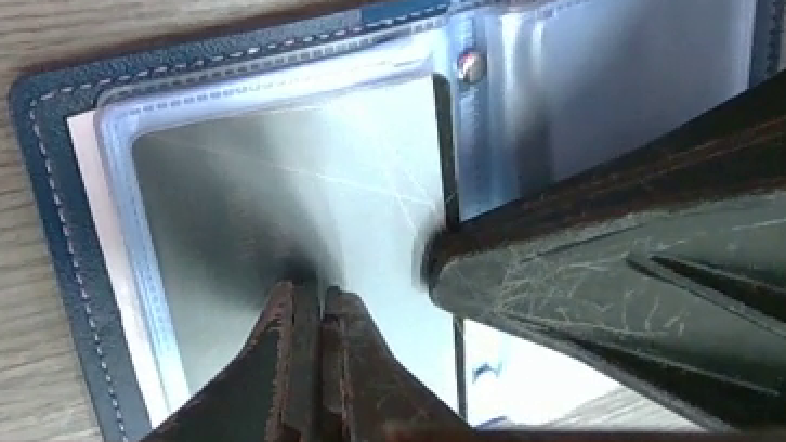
(1) Is the card holder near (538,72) leftward or rightward of the gripper?
Solution: right
(2) How far past the fingertips, in the pointing direction, is the card holder? (in centimetres) Just the number.
Solution: 4.0
